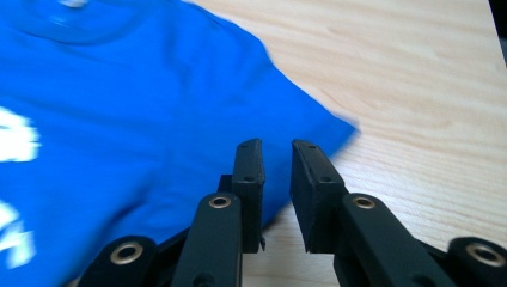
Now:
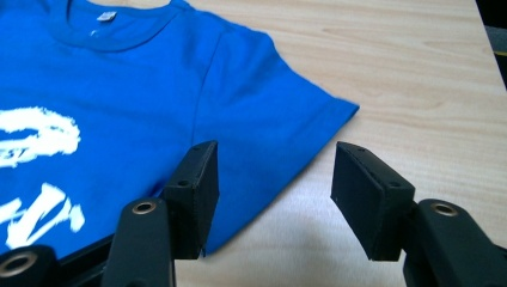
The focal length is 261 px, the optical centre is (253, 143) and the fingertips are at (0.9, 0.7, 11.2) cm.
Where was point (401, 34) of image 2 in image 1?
[411, 42]
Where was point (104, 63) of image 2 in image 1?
[69, 57]
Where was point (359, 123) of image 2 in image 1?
[360, 139]
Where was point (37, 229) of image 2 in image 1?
out of view
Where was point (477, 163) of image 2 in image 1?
[485, 193]
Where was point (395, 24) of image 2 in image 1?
[406, 30]
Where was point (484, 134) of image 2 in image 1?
[494, 161]
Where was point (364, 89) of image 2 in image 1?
[368, 100]
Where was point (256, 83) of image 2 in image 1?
[245, 91]
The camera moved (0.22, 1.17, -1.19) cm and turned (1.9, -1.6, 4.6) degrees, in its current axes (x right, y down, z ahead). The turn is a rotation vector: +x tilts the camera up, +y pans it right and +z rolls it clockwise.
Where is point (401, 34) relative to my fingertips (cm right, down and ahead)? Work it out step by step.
In image 1: (411, 42)
Lens distortion: small, but the point shifts too little to triangulate reliably
Depth ≈ 20.2 cm
Right of the camera ≈ 11.6 cm
Down from the camera ≈ -8.6 cm
Offset = (right, down, depth) − fingertips = (11.6, -8.6, 20.2) − (0.9, 0.7, 11.2) = (10.7, -9.3, 9.0) cm
Between the fingers? no
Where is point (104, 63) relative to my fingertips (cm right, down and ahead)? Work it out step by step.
In image 1: (69, 57)
Lens distortion: too large to triangulate
Depth ≈ 19.2 cm
Right of the camera = (x − centre x) × depth / focal length = (104 − 253) × 19.2 / 261 = -11.0 cm
Down from the camera = (y − centre y) × depth / focal length = (63 − 143) × 19.2 / 261 = -5.9 cm
Offset = (right, down, depth) − fingertips = (-11.0, -5.9, 19.2) − (0.9, 0.7, 11.2) = (-11.9, -6.6, 8.0) cm
Between the fingers? no
